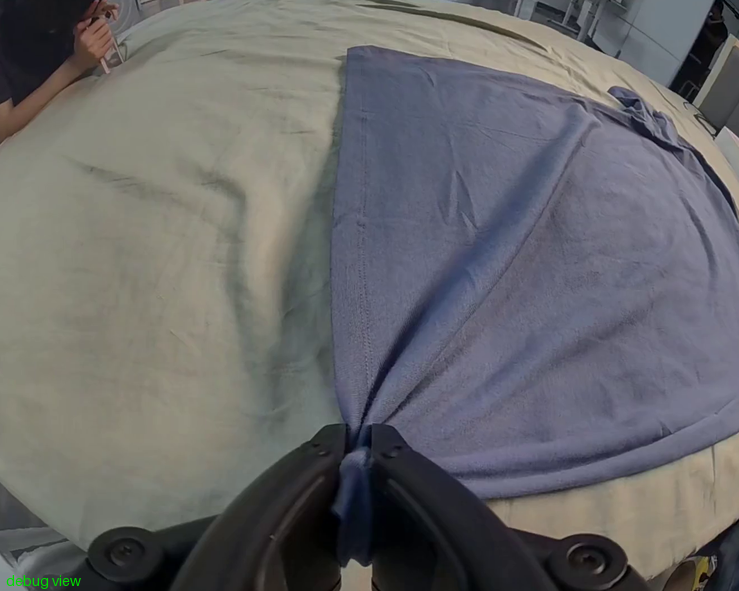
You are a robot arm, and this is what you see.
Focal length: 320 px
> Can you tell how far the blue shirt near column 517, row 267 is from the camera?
~19.1 centimetres
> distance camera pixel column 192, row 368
~14.8 centimetres
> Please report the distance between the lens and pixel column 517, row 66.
~37.4 centimetres
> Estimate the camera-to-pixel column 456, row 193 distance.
~21.7 centimetres
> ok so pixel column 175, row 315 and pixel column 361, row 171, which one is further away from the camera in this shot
pixel column 361, row 171
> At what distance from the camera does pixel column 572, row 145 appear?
~27.6 centimetres
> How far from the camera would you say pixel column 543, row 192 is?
~22.2 centimetres
